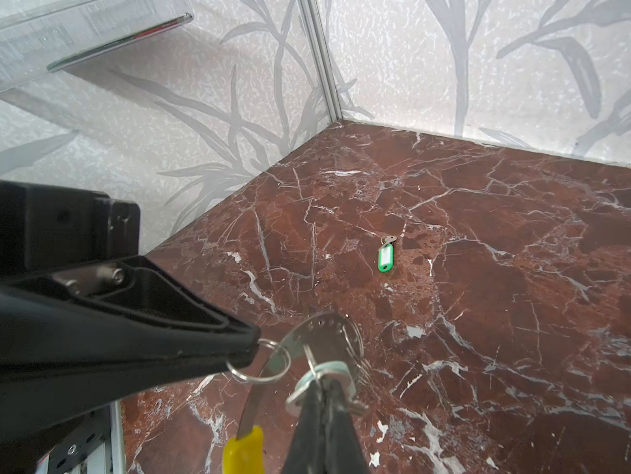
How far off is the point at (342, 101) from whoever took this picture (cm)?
79.9 centimetres
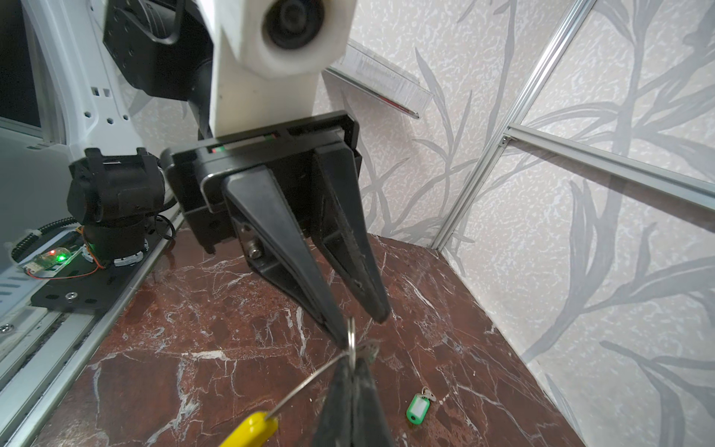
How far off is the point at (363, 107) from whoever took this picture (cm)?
64.7 centimetres
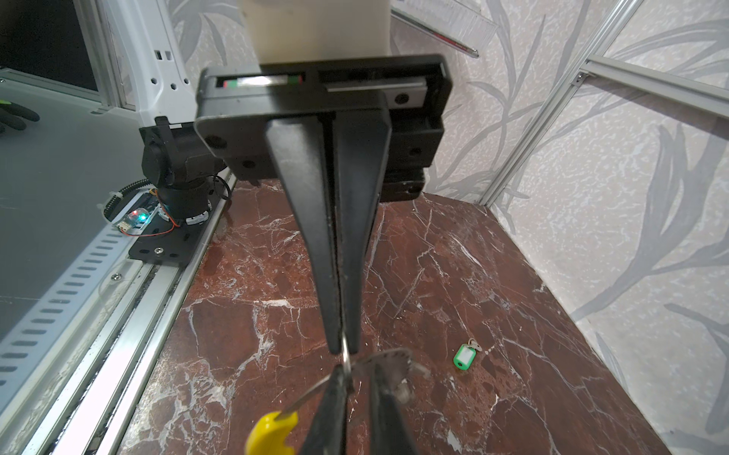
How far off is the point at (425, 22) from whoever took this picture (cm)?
48.7 centimetres
